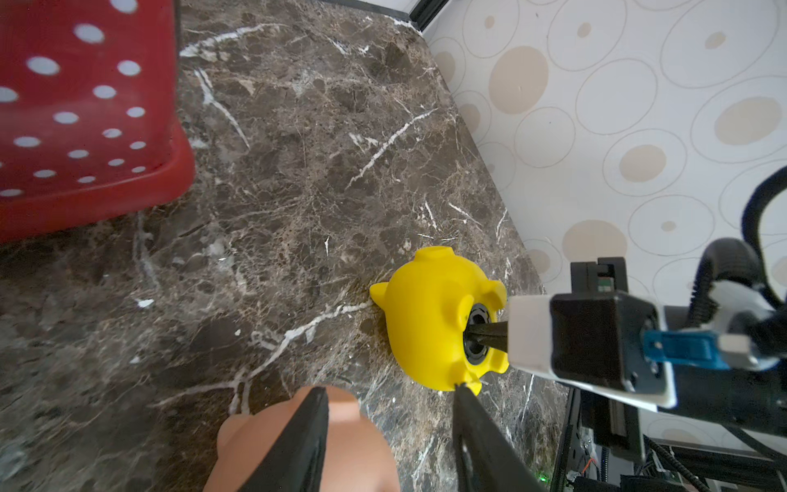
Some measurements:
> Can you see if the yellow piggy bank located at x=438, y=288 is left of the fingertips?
No
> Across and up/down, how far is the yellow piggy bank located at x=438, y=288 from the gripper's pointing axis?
39 mm to the right, 38 mm down
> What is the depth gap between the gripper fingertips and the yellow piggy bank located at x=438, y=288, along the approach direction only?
Around 117 mm
